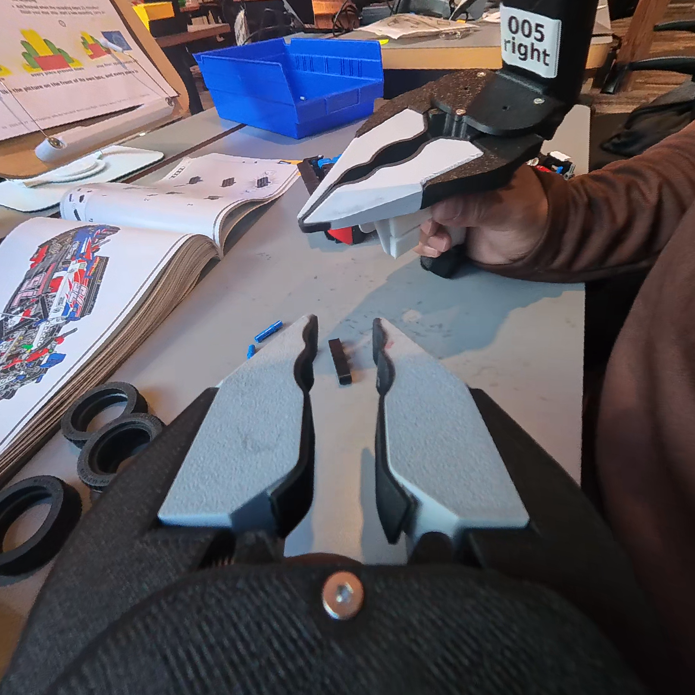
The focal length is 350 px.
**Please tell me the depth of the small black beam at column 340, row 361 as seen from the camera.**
22.9 centimeters

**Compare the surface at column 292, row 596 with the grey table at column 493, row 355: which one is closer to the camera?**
The surface at column 292, row 596

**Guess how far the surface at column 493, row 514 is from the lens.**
6.4 centimeters

